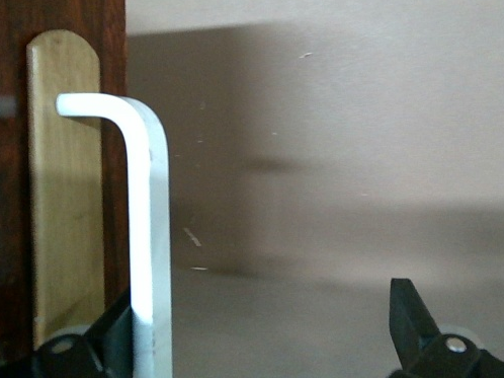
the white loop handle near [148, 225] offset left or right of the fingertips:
1.4 inches left.
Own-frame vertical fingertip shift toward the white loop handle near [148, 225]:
Up.
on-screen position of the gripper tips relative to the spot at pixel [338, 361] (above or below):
Above.
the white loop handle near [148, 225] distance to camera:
4.7 inches.
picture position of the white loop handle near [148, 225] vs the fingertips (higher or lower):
Higher.
